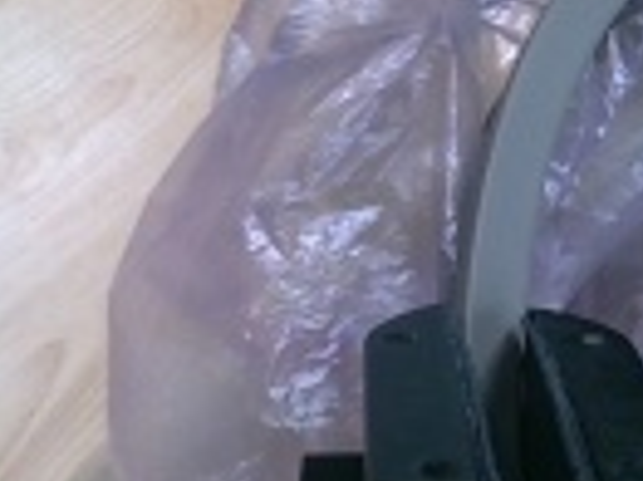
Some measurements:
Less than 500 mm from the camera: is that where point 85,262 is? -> Yes.
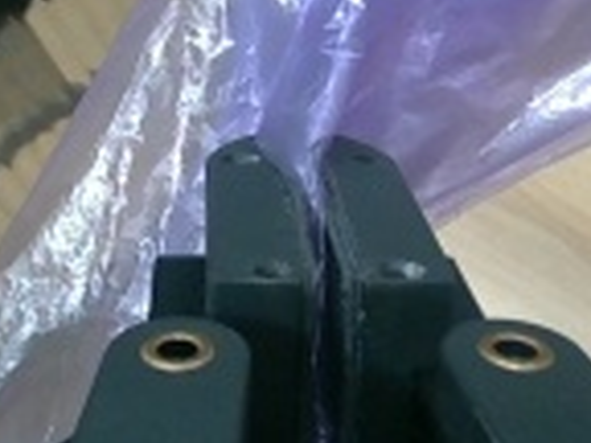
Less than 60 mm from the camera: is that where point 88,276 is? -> No.
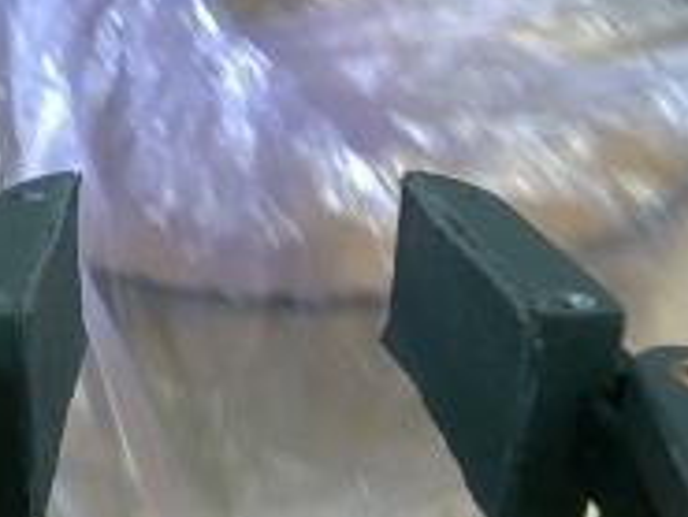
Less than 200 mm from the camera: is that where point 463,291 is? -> Yes.
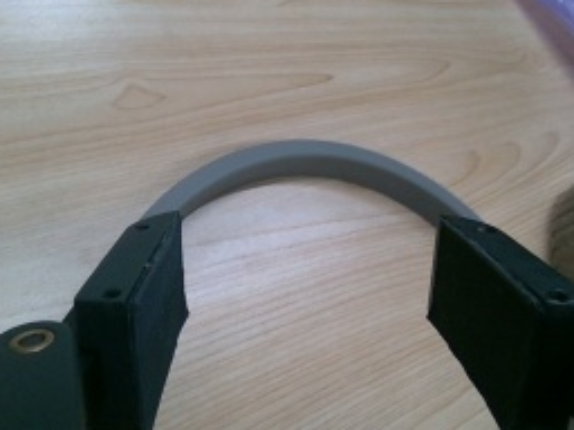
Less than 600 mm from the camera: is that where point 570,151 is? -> Yes.
